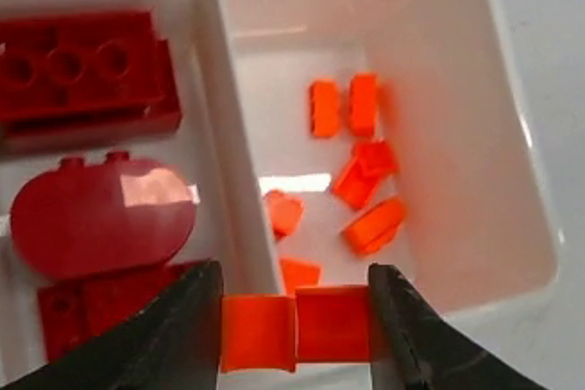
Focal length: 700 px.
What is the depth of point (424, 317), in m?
0.110
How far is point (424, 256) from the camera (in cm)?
30.1
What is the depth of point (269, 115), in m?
0.301
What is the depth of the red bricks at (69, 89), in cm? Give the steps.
Actual span ≈ 4.3 cm
Endpoints: (63, 15), (73, 138)
Span in pixels = √((73 − 63)² + (138 − 15)²) = 123 px
Distance = focal length × actual span ÷ span in pixels = 700 × 4.3 ÷ 123 = 24.5 cm
